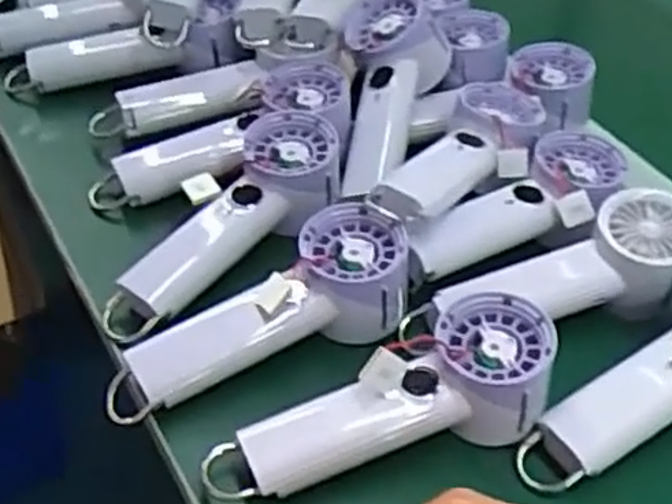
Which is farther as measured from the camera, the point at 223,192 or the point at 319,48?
the point at 319,48

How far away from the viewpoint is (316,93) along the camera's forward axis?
2.153 ft

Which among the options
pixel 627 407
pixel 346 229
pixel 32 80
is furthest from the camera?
pixel 32 80

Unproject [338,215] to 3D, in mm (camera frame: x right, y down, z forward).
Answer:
(2, -22, 550)

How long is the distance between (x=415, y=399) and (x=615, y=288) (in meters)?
0.17

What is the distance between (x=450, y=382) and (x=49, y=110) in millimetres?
400

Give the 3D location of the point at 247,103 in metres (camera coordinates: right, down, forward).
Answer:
(-0.064, -0.107, 0.653)

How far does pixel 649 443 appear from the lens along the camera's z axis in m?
0.50

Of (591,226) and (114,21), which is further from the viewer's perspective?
(114,21)

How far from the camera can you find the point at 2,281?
706mm

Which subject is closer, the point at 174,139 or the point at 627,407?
the point at 627,407

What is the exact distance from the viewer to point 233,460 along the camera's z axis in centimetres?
47.6

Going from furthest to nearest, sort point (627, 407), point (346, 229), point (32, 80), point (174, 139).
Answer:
point (32, 80) → point (174, 139) → point (346, 229) → point (627, 407)

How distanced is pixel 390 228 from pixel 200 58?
262 millimetres

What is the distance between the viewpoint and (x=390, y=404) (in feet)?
1.56

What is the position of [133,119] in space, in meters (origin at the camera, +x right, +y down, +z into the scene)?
(-0.148, -0.096, 0.660)

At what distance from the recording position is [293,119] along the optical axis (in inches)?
24.25

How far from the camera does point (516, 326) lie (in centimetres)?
50.2

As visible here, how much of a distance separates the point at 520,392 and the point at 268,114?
0.27 metres

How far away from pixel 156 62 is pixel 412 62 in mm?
200

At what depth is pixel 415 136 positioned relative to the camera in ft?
2.27

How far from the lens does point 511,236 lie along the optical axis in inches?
23.89

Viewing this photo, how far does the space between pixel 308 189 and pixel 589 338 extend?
20.1 centimetres
